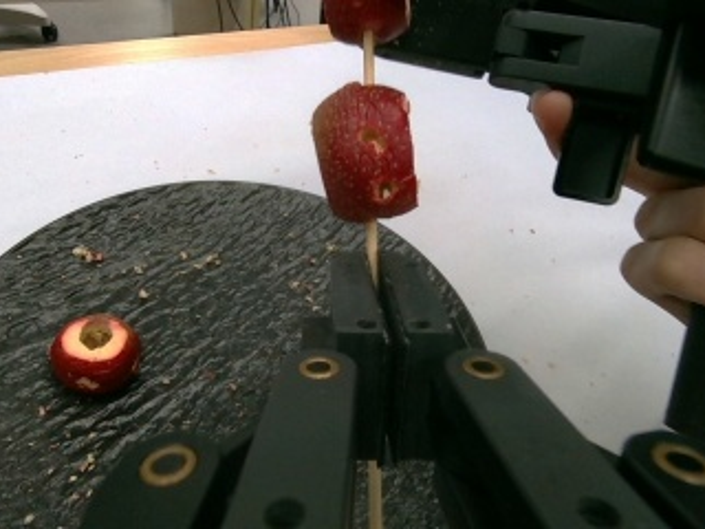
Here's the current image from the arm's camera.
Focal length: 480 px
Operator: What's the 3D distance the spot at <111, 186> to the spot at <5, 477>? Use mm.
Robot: about 172 millimeters
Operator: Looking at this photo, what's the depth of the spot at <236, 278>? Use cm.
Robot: about 22.2 centimeters
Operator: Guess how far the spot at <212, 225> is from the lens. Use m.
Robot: about 0.237 meters
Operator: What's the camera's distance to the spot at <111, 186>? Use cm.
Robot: about 26.7 centimeters
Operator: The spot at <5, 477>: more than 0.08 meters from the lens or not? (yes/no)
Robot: yes
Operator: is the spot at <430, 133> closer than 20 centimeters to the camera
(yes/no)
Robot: no
